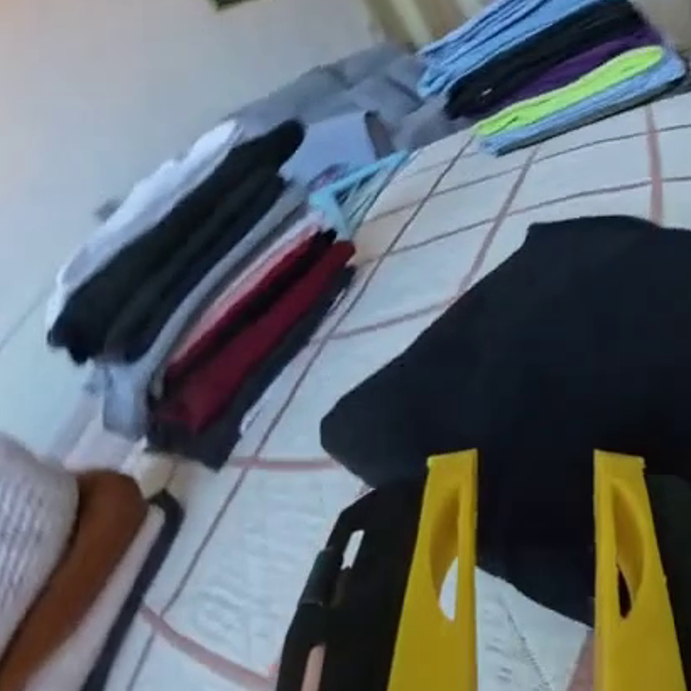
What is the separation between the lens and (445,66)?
917mm

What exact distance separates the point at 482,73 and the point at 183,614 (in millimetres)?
1026

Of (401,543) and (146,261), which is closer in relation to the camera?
(401,543)

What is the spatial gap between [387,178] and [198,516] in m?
1.060

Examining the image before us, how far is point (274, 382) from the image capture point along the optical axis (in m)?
0.732

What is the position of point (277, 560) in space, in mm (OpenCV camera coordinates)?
(-73, 194, 425)

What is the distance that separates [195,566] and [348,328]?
0.379 metres

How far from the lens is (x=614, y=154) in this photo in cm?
65.7

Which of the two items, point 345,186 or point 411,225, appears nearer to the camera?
point 411,225

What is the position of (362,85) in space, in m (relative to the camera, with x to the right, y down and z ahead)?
(-0.003, -1.964, 3.462)

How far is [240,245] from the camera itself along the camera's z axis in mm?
674

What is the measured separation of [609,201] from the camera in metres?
0.546

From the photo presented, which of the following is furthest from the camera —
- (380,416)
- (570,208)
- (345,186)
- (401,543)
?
(345,186)

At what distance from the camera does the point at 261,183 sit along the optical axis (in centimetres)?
68.3

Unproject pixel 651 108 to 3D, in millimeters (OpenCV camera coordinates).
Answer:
(526, -494, 742)

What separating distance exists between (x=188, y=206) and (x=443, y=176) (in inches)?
24.37

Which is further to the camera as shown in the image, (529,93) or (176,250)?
(529,93)

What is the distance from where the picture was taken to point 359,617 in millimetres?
76

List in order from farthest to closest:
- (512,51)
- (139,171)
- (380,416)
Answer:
1. (139,171)
2. (512,51)
3. (380,416)

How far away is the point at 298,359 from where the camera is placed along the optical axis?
74.5 centimetres

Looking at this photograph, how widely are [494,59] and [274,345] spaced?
0.691 metres

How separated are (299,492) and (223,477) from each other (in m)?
0.188

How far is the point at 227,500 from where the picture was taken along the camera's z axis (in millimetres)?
575
